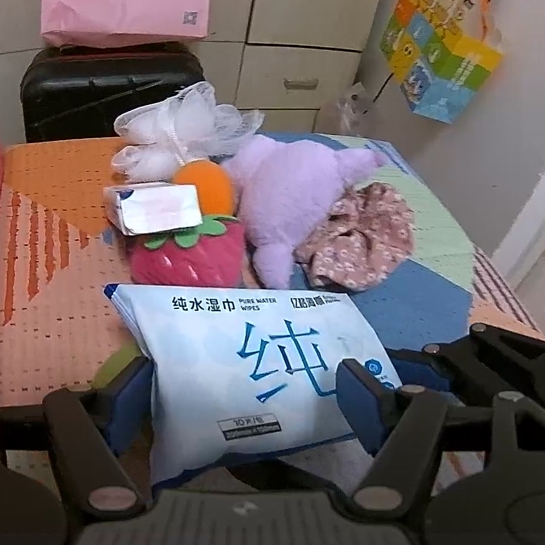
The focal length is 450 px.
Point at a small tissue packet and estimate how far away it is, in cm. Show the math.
Pixel: (158, 206)
Edge pixels: (150, 182), (156, 234)
Size in pixels = sqrt((156 - 150)^2 + (234 - 182)^2) = 52 px
Actual size: about 2.8 cm
Distance = focal length * actual size / size in pixels = 450 * 2.8 / 52 = 24.2 cm
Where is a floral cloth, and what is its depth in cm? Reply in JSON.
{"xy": [358, 236], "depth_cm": 28.1}
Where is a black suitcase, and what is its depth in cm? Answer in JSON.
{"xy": [110, 91], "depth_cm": 76.1}
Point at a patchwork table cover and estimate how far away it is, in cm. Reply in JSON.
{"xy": [43, 312], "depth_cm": 23.4}
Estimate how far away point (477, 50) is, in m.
0.67
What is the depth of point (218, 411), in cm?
14.9
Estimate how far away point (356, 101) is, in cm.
114.0
